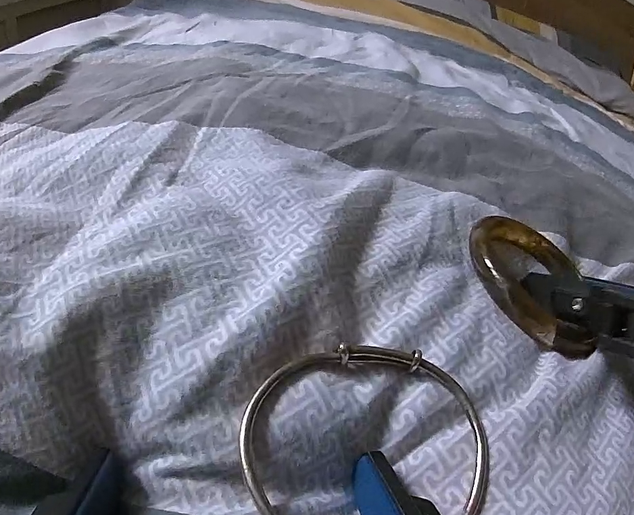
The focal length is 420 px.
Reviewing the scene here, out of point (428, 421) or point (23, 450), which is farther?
point (428, 421)

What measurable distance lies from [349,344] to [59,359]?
79 millimetres

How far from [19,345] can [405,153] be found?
213 millimetres

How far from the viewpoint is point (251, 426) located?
91 mm

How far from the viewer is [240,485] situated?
0.262ft

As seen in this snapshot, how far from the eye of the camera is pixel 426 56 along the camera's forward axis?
610mm

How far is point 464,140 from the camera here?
278mm

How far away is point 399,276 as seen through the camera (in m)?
0.146

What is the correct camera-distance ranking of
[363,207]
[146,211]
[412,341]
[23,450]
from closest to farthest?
[23,450] → [412,341] → [146,211] → [363,207]

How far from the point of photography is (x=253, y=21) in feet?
2.080

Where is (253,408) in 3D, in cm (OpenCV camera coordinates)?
(-1.5, 3.6, 9.4)

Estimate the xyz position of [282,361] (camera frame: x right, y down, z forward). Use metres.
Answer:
(-0.009, 0.027, 0.107)

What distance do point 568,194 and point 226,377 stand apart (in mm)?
268

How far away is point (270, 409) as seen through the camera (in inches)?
3.79

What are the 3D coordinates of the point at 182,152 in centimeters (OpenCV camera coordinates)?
(-6.2, -5.3, 19.0)

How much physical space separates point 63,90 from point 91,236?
221 mm

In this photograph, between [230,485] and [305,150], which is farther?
[305,150]

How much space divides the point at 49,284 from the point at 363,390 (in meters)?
0.099

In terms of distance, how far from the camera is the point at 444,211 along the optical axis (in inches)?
7.42

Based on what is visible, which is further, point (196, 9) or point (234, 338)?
point (196, 9)

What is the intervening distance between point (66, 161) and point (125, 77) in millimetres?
158

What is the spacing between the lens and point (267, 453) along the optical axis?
0.287 ft

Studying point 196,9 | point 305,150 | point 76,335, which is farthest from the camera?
point 196,9
